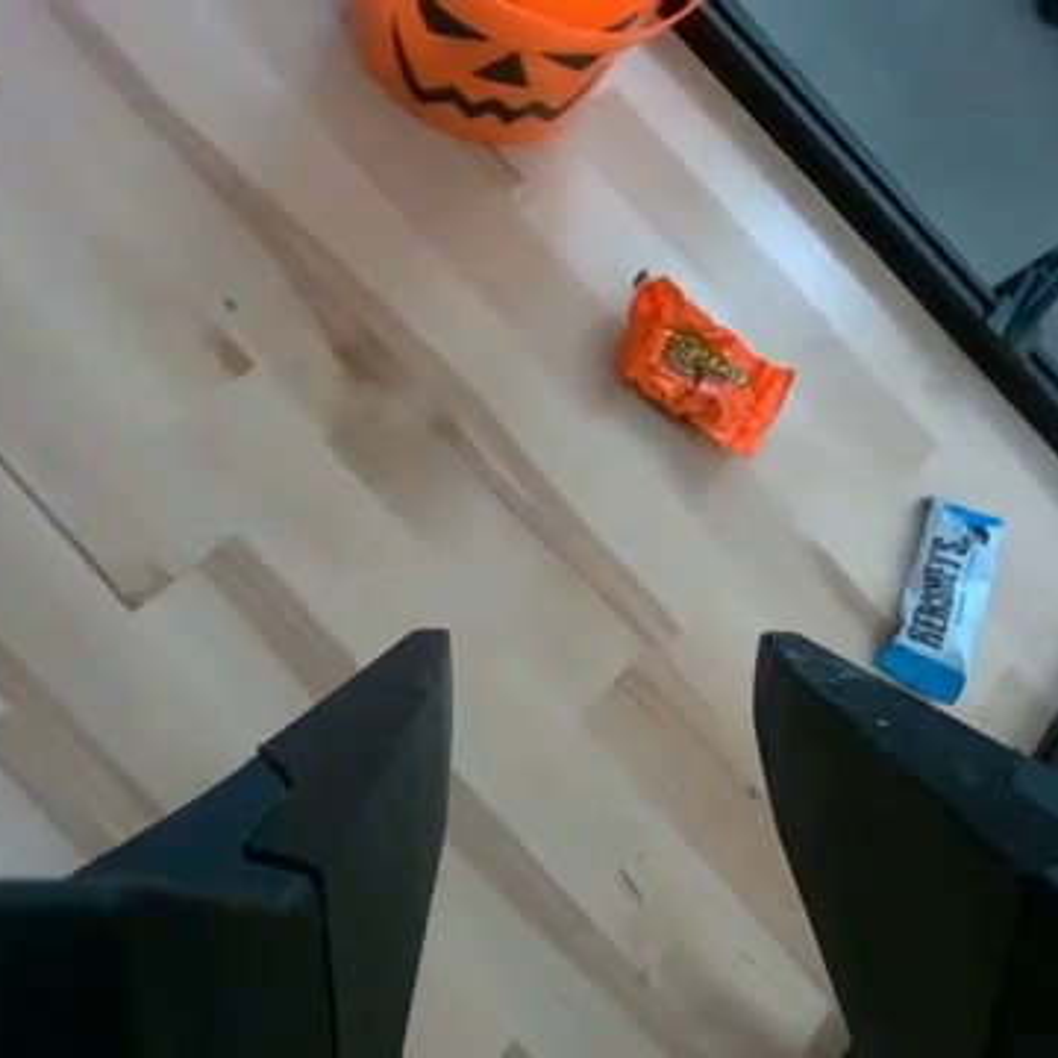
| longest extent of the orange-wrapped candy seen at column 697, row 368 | 7 centimeters |
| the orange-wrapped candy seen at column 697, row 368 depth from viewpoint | 39 centimeters |
